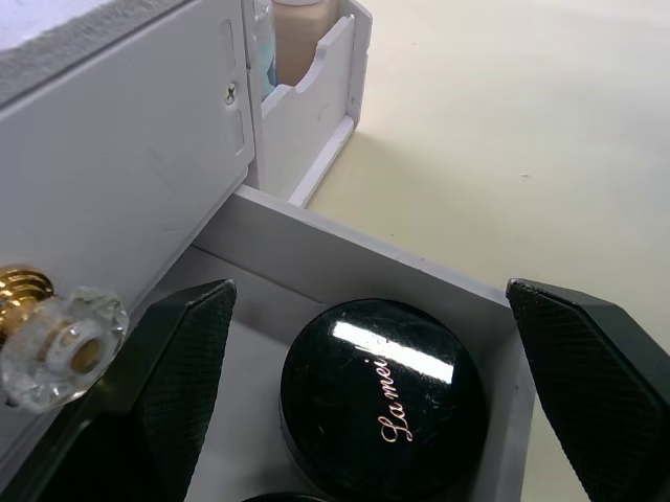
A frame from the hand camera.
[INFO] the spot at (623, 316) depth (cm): 7
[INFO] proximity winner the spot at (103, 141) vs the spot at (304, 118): spot at (103, 141)
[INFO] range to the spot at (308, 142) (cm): 19
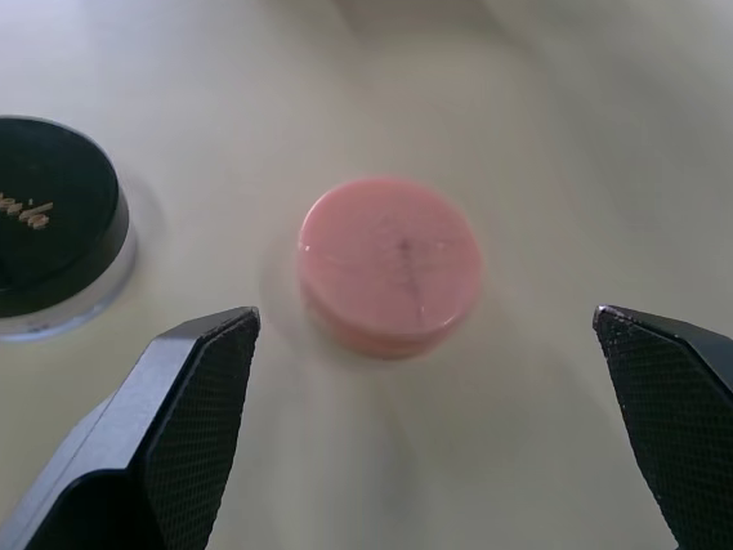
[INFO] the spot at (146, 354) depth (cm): 7
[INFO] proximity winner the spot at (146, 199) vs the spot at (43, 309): spot at (43, 309)
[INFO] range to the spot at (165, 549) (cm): 6
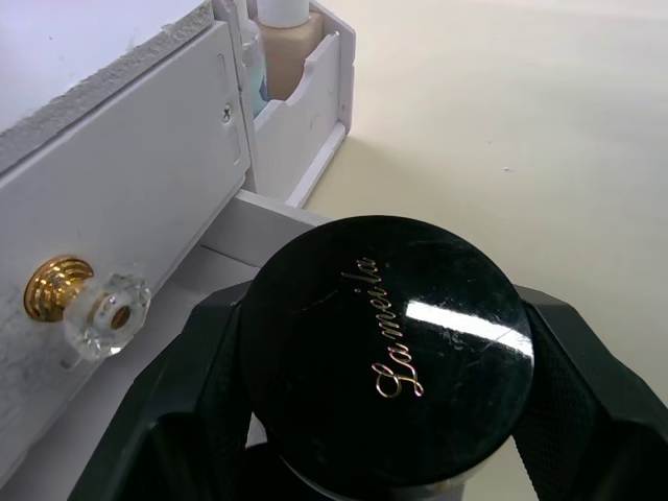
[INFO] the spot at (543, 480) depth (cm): 7
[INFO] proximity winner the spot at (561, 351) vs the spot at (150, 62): spot at (561, 351)
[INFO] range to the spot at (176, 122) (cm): 10
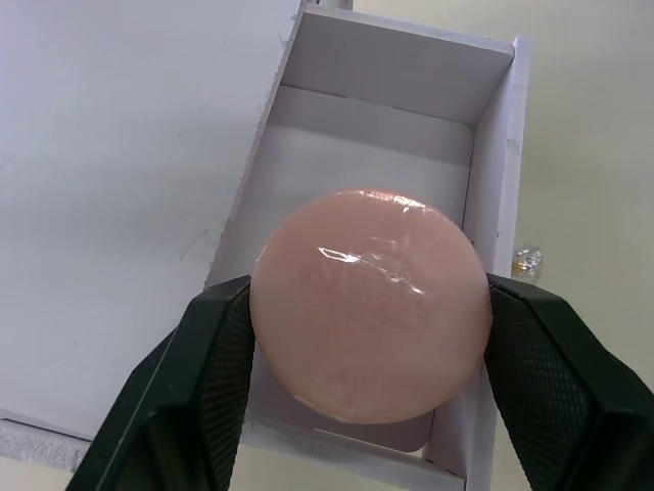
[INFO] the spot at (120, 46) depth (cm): 12
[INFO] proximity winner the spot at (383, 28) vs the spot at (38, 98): spot at (38, 98)
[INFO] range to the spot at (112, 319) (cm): 9
